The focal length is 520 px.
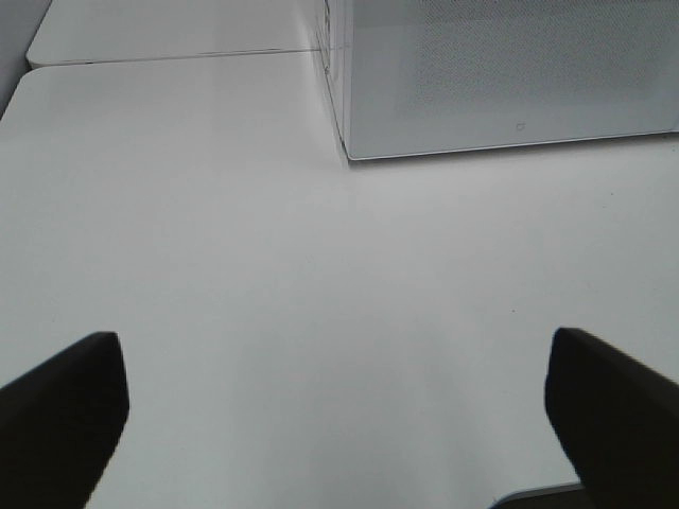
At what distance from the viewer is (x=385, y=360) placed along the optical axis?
40.3 centimetres

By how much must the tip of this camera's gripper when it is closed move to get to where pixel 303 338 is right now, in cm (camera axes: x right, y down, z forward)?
(-2.6, 5.3, 29.4)

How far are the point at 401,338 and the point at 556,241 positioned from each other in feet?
0.589

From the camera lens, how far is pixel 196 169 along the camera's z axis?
0.544 m

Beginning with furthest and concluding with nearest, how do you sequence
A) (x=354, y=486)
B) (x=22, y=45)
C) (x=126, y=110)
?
(x=22, y=45) > (x=126, y=110) > (x=354, y=486)

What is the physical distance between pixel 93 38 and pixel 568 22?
1.939ft

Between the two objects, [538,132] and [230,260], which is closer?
[230,260]

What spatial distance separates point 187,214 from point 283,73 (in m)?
0.253

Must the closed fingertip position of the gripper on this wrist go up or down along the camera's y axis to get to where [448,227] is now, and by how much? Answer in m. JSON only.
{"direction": "up", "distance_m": 0.035}

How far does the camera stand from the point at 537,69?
18.95 inches

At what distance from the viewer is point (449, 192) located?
1.714 ft

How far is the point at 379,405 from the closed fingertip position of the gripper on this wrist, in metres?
0.277

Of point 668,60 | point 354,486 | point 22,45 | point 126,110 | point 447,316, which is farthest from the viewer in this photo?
point 22,45

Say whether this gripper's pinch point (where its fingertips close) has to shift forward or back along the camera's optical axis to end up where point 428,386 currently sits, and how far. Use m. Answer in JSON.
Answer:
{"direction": "forward", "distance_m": 0.268}

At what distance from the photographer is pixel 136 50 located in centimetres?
69.4

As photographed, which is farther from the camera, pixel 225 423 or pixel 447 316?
pixel 447 316

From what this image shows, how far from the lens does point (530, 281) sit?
17.77 inches

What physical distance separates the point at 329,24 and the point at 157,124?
223 mm

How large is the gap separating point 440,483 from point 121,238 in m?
0.338

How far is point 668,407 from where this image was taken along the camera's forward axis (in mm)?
84

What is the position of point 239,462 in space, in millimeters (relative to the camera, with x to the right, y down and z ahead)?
(-66, 155, 353)

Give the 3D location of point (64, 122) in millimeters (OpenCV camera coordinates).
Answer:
(-307, -122, 594)

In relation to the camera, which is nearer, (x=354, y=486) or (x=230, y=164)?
(x=354, y=486)

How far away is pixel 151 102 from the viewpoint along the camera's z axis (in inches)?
24.39

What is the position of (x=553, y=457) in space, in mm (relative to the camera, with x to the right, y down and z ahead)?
(146, 153, 357)

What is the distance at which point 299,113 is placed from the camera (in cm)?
60.6

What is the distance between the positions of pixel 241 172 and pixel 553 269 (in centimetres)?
31.4
